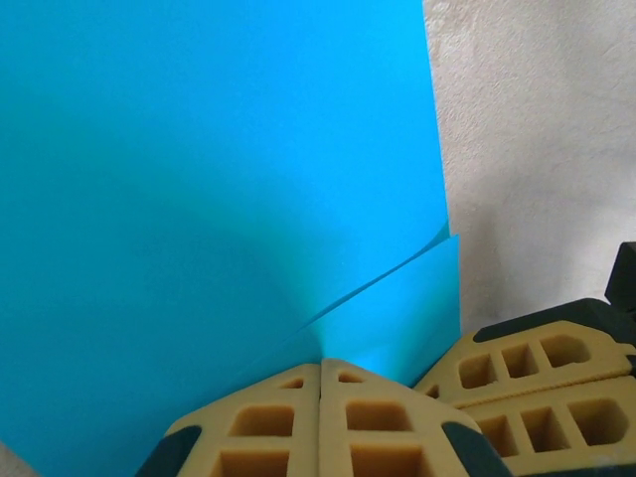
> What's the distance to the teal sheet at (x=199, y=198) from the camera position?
2.5 inches
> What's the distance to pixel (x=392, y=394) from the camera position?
2.9 inches
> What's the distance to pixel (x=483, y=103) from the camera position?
4.1 inches
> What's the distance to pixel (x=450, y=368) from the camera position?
4.6 inches
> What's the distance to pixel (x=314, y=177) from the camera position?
3.0 inches
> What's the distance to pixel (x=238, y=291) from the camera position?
2.9 inches
